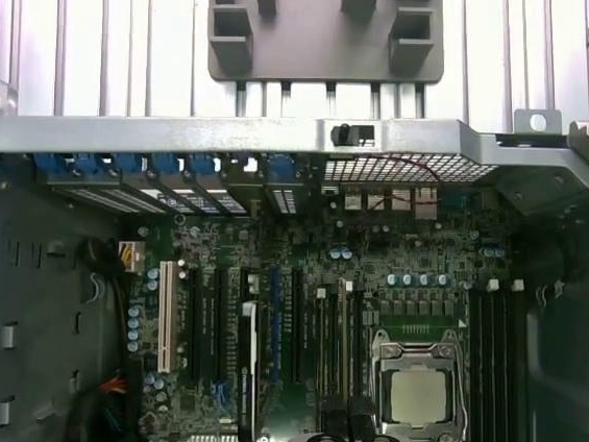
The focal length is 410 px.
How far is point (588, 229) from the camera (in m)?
0.261
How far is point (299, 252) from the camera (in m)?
0.337
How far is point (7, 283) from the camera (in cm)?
20.8
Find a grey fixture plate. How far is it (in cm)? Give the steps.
Position in the image: (319, 42)
Edges: (210, 41), (442, 41)
Apparent size = 442 - 210 = 232 px
Actual size ≈ 20.3 cm
Depth = focal length × actual size / apparent size = 410 × 20.3 / 232 = 35.9 cm
